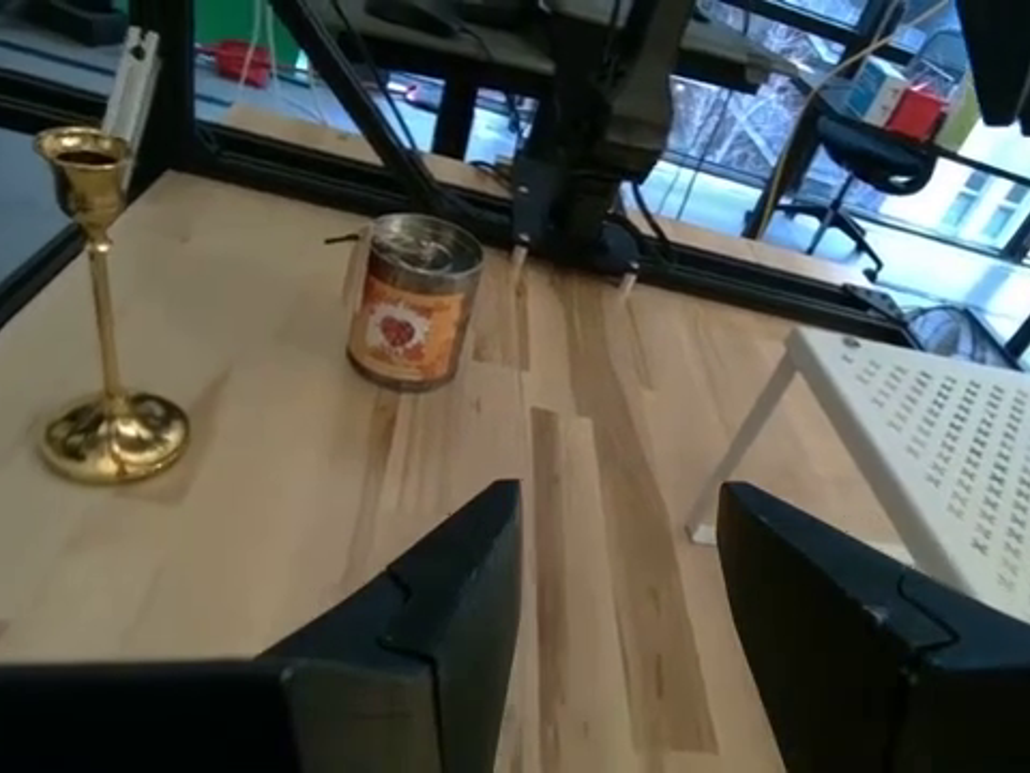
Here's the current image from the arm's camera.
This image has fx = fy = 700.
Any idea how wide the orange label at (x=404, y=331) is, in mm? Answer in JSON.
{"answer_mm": 65}
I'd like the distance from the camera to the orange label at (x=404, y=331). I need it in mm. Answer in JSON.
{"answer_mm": 430}
